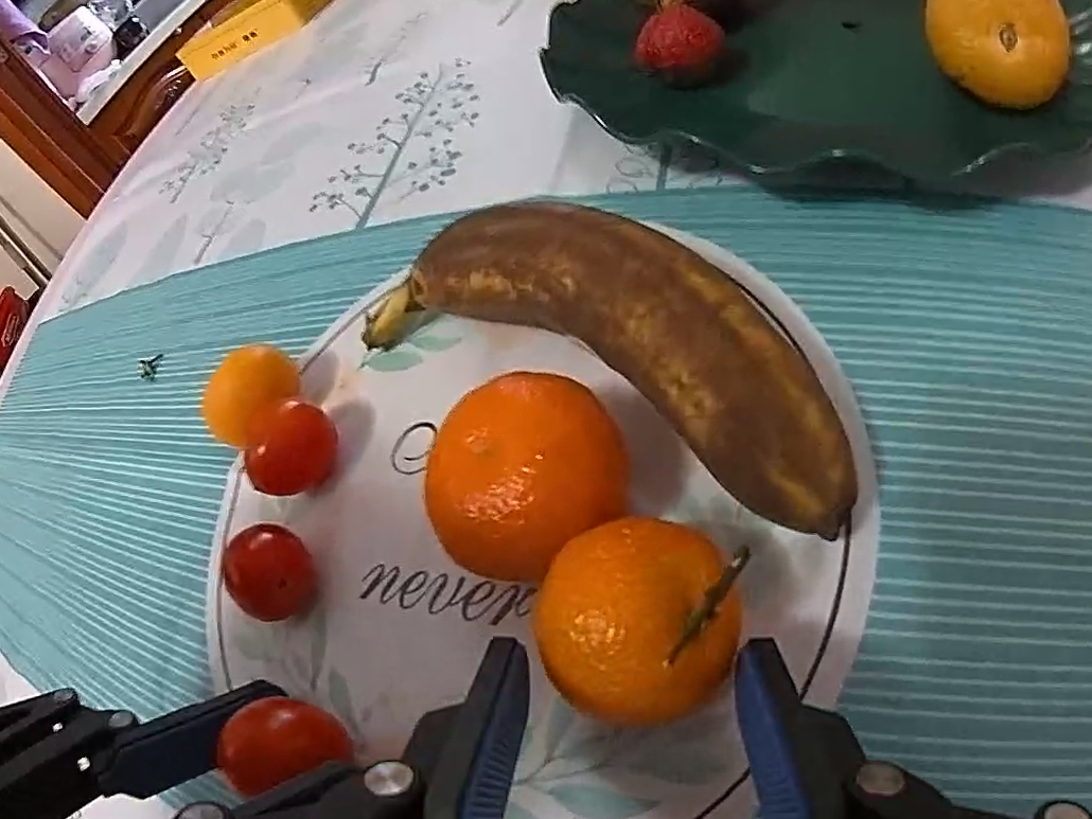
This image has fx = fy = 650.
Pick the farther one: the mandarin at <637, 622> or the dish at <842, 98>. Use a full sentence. Of the mandarin at <637, 622> and the dish at <842, 98>, the more distant from the viewpoint is the dish.
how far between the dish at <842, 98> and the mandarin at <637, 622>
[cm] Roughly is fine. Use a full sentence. The direct distance between the dish at <842, 98> and the mandarin at <637, 622> works out to 19 centimetres.
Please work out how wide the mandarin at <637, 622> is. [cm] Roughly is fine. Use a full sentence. Edge to edge, the mandarin at <637, 622> spans 4 centimetres.
